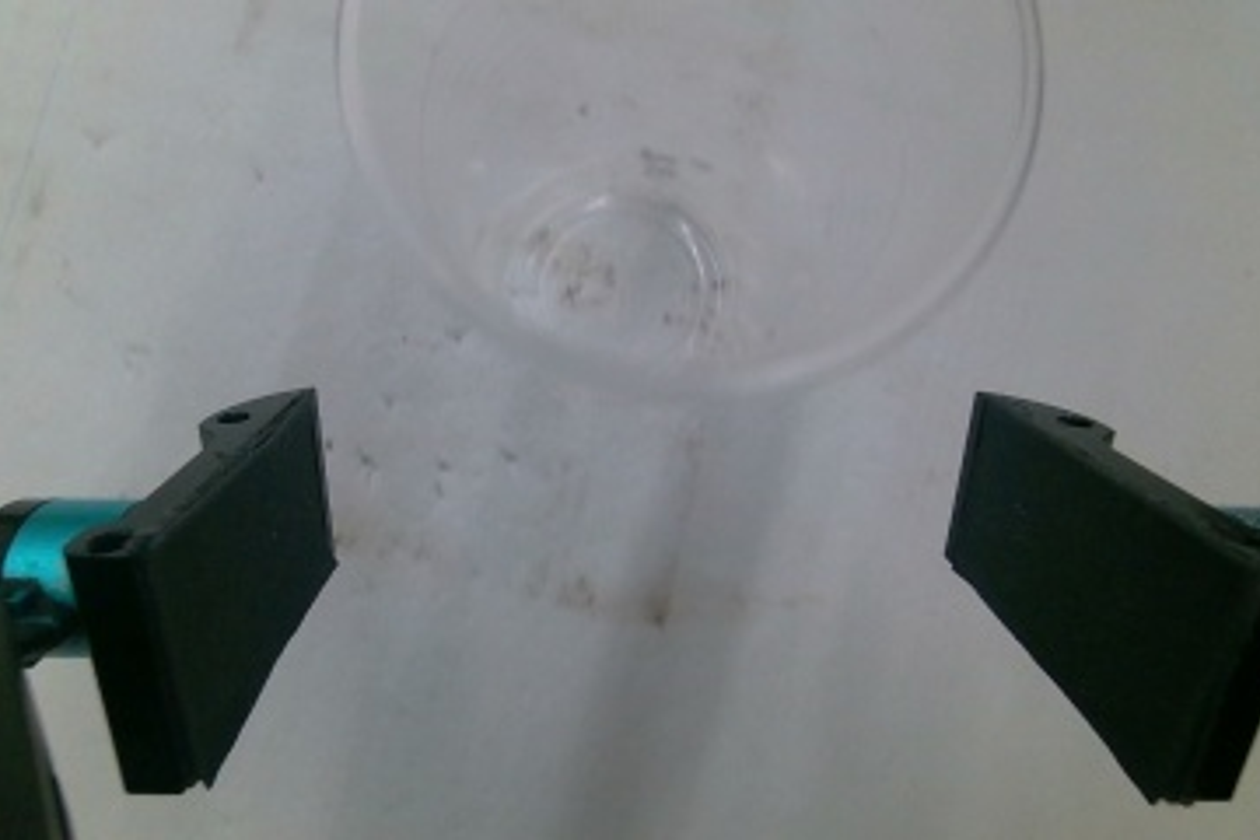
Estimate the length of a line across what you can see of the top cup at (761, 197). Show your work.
Actual size ≈ 14.3 cm
Opposite edges: (386, 197), (1016, 197)
Size in the image = 1016 - 386 = 630 px
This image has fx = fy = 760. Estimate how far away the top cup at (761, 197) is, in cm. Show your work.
Depth = focal length · actual size / size in the image = 760 · 14.3 / 630 = 17.3 cm
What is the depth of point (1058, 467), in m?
0.084
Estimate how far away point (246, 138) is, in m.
0.169
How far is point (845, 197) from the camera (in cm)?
17.2
